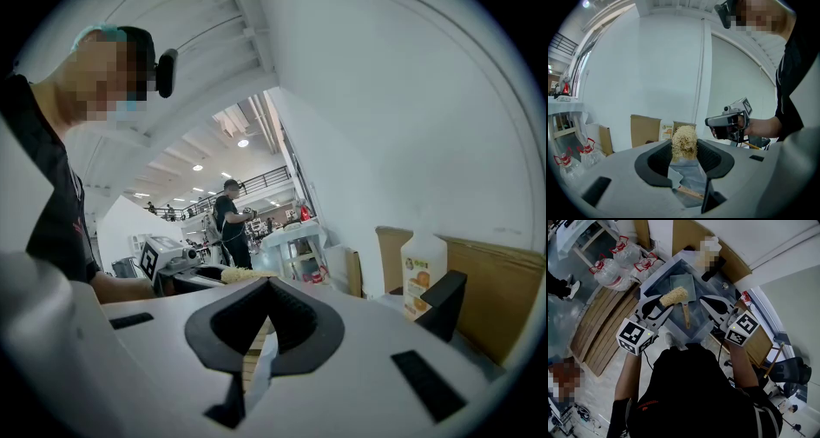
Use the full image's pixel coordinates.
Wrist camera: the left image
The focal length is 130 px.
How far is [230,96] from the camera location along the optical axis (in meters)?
1.181

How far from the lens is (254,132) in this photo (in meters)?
5.206

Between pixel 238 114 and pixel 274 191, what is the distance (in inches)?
148.28

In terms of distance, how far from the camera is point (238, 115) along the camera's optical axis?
4.198m

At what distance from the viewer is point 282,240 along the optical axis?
1.361 m

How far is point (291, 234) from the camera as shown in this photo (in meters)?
1.345

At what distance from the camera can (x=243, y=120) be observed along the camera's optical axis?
178.88 inches

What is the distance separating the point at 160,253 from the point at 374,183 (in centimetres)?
71.7

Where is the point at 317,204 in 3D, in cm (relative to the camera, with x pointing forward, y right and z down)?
(197.8, 69.3, -23.6)

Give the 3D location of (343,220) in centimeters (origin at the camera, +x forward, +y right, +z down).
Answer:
(101.4, 59.4, 1.3)

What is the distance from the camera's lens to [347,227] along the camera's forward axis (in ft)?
3.273

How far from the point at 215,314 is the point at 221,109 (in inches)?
76.22

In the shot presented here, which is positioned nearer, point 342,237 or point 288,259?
point 342,237

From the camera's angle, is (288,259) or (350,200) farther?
(288,259)

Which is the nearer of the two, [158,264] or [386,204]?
[158,264]

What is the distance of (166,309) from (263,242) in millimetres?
1364

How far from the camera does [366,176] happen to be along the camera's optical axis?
1.700 feet
